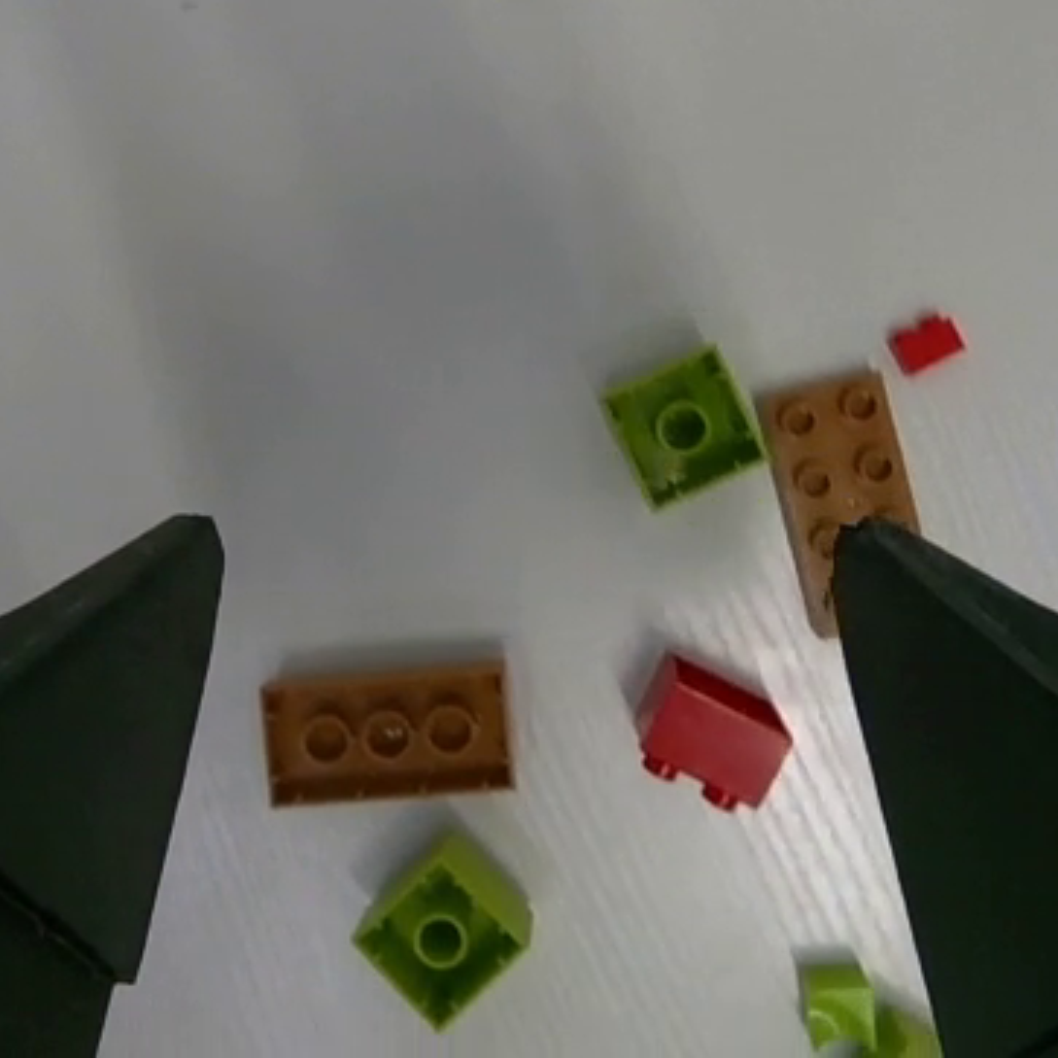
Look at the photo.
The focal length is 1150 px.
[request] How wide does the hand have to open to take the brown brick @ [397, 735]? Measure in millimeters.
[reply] 31 millimeters
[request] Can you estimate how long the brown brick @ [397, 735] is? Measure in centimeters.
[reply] 6.4 centimeters
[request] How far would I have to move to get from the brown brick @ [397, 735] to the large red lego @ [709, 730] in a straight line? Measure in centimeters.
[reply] 8.2 centimeters
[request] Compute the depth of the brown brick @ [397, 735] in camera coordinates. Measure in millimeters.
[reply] 298 millimeters
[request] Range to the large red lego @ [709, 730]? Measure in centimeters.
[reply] 27.0 centimeters
